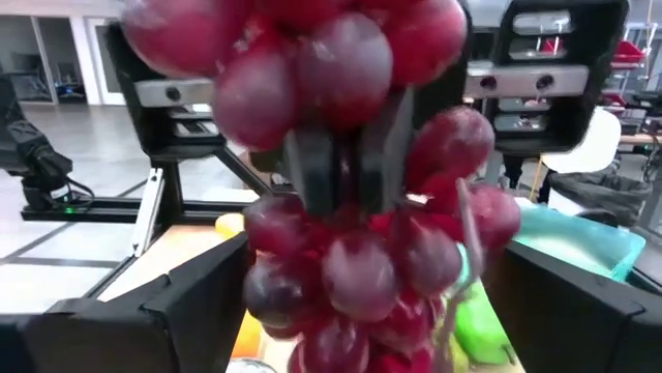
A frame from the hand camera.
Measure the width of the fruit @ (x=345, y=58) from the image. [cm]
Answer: 1.9
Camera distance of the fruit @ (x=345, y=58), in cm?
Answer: 6.1
